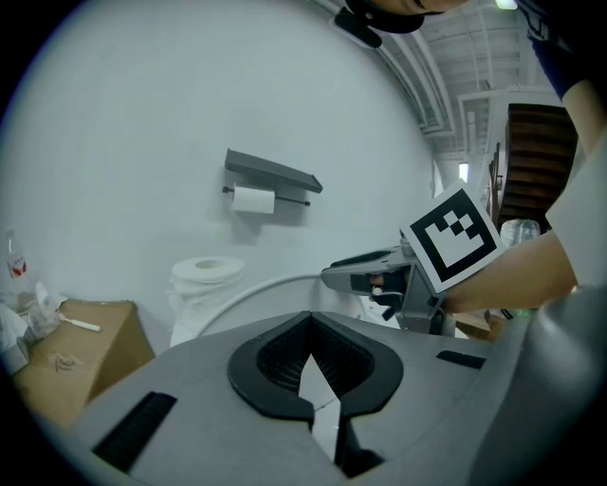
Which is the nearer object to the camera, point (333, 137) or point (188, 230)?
point (188, 230)

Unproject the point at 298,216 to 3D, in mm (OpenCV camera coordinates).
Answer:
(-31, -91, 501)

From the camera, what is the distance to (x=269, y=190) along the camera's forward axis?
363 mm

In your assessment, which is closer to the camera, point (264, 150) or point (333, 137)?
point (264, 150)

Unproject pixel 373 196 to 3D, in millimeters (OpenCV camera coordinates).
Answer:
(375, -264, 748)

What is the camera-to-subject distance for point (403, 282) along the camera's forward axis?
0.394ft

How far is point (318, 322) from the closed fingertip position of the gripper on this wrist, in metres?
0.017

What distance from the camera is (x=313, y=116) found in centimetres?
45.3

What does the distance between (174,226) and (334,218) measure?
0.556 metres

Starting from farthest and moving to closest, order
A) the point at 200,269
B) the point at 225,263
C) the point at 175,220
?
the point at 175,220 > the point at 225,263 > the point at 200,269

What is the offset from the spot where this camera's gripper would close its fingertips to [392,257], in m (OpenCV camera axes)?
(0.083, -0.037, 0.029)

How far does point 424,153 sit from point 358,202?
179.9 centimetres

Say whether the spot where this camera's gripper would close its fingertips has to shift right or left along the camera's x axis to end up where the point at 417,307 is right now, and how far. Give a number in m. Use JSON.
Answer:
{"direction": "right", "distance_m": 0.088}

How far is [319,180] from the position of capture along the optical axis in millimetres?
522

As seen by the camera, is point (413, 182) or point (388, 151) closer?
point (388, 151)

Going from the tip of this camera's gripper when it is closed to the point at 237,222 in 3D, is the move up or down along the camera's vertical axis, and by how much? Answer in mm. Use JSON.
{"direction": "up", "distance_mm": 111}

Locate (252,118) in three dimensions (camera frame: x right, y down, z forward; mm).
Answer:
(-165, -378, 338)

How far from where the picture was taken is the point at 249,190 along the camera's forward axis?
330 millimetres

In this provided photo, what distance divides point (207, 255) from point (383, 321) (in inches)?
28.64

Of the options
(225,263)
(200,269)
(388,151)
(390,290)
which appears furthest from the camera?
(388,151)

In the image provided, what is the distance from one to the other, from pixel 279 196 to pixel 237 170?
15.9 centimetres

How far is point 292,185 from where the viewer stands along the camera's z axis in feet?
1.243

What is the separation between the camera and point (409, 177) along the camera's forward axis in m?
1.076

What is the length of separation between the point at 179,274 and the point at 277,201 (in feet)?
1.192

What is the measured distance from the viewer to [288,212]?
47.7 cm

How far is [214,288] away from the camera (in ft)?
0.469

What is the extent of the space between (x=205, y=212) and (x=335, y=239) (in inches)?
19.55
